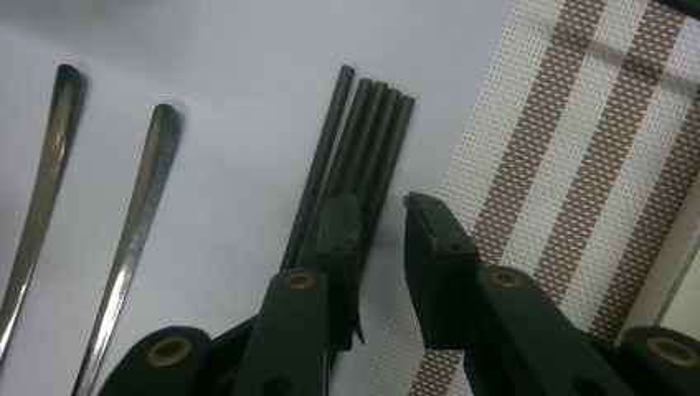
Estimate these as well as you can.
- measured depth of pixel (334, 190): 114 millimeters
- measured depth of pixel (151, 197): 122 millimeters
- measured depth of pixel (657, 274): 101 millimeters
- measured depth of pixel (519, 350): 52 millimeters
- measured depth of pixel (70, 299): 127 millimeters
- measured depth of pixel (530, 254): 112 millimeters
